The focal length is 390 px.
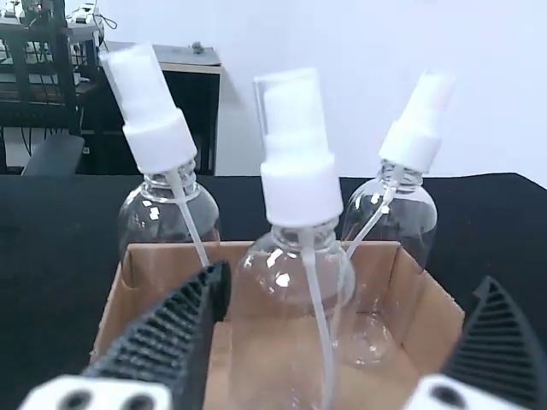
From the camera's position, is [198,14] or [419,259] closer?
[419,259]

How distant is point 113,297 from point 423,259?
13.9 centimetres

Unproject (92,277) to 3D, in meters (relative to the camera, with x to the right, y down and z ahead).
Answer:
(-0.107, 0.046, 0.236)

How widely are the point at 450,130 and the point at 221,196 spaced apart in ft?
1.519

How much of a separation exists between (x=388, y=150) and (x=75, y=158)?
0.616m

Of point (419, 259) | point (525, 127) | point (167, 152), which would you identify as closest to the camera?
point (167, 152)

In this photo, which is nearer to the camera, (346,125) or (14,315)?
(14,315)

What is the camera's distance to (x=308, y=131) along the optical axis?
9.8cm

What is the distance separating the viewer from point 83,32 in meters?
1.204

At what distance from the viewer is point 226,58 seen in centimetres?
171.4

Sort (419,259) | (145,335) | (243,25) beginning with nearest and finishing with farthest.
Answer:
(145,335) < (419,259) < (243,25)

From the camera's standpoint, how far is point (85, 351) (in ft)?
0.606

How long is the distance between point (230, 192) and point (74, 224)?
135 mm

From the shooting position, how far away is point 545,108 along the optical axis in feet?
1.563

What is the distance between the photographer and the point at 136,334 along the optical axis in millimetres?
92

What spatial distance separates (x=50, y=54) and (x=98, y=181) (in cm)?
92.0

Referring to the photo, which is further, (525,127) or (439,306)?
(525,127)

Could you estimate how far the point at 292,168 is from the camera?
0.326 ft

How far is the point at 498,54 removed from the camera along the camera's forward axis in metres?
0.550

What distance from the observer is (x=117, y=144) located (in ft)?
4.877

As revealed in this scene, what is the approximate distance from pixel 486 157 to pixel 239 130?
136.6cm

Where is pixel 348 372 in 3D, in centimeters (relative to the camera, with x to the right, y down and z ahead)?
(3.9, 8.4, 19.0)

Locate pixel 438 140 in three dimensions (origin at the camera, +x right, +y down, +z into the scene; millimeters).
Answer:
(71, -25, 162)
